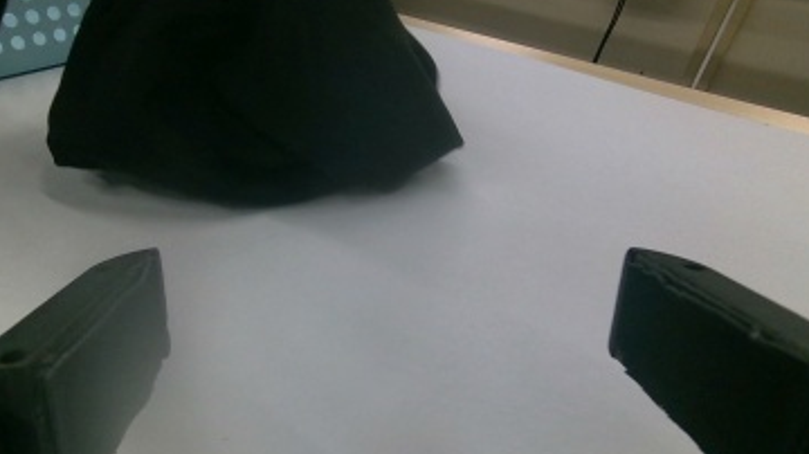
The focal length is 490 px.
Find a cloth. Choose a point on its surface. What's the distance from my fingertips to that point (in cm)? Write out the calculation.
Where the fingertips would meet: at (383, 264), depth: about 11.2 cm
Cloth: at (255, 82), depth: about 22.1 cm
Forward = object depth - fingertip depth = 22.1 - 11.2 = 10.9 cm
Right of the fingertips: about -5.0 cm
Down from the fingertips: about -7.6 cm
Straight-line distance = sqrt(forward^2 + right^2 + down^2) = sqrt(10.9^2 + (-5.0)^2 + (-7.6)^2) = 14.2 cm
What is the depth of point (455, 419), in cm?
15.6
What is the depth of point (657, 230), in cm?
23.6
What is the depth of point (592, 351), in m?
0.178
